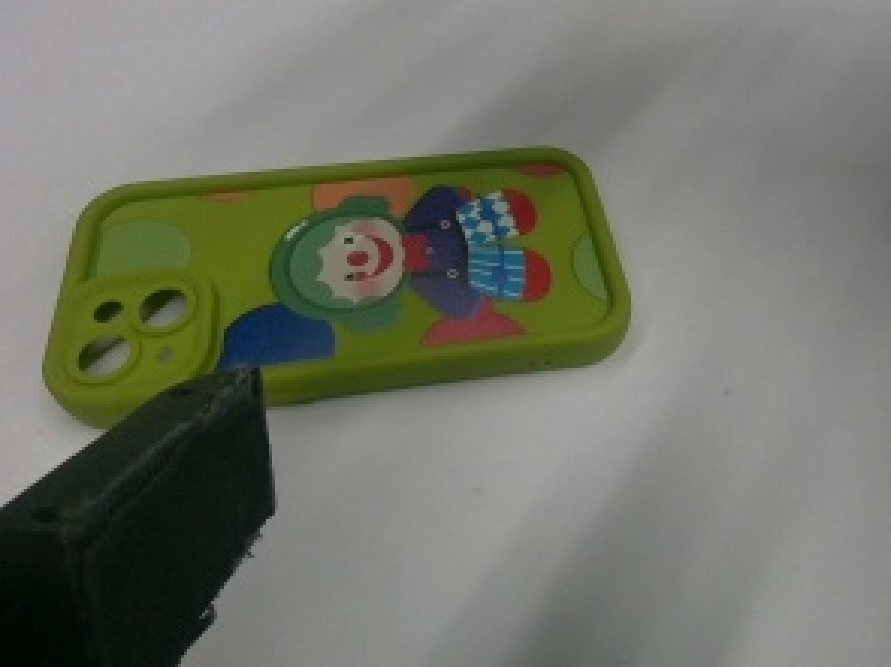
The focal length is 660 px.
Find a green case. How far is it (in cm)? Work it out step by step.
Location: (379, 276)
Opposite edges: (54, 312), (612, 246)
Apparent size = √((612 - 54)² + (312 - 246)²) = 562 px
Physical size ≈ 14.9 cm
Distance = focal length × physical size / apparent size = 660 × 14.9 / 562 = 17.5 cm
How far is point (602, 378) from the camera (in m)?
0.178
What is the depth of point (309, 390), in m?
0.165
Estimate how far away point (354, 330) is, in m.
0.170
